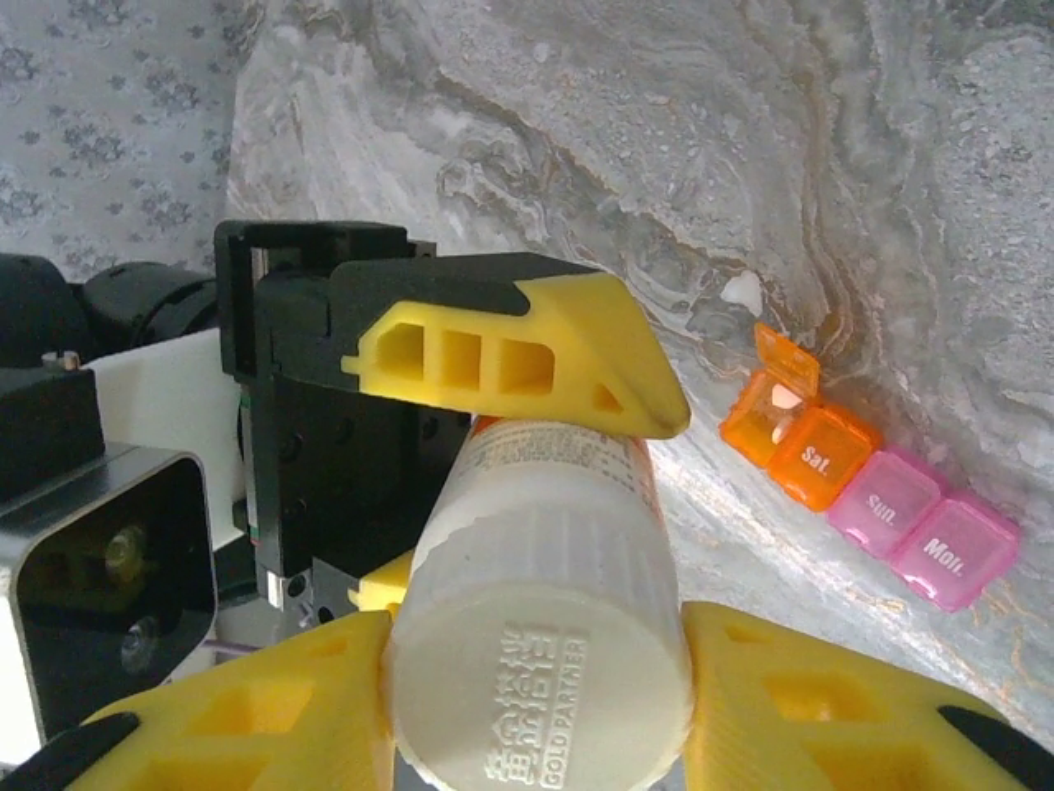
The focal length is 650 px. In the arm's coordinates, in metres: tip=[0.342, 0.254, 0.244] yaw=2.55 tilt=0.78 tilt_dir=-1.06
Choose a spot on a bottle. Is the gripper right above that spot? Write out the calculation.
Bottle: pixel (539, 668)
Where the gripper would land: (536, 639)
Gap right in the picture: about 0.011 m
Gap up in the picture: about 0.004 m
Picture right, in the arm's axes = (cos(yaw), sin(yaw)) = (cos(2.55), sin(2.55)) = (-0.830, 0.558)
Picture up, in the arm's axes = (-sin(yaw), cos(yaw)) = (-0.558, -0.830)
Move = gap right * picture right + gap up * picture up = 0.011 * (-0.830, 0.558) + 0.004 * (-0.558, -0.830) = (-0.011, 0.003) m
New position = tip + move = (0.342, 0.254) + (-0.011, 0.003) = (0.331, 0.257) m
Length of the move = sqrt((-0.011)^2 + 0.003^2) = 0.011 m
Lined up (within 0.02 m)? 0.011 < 0.02, so yes
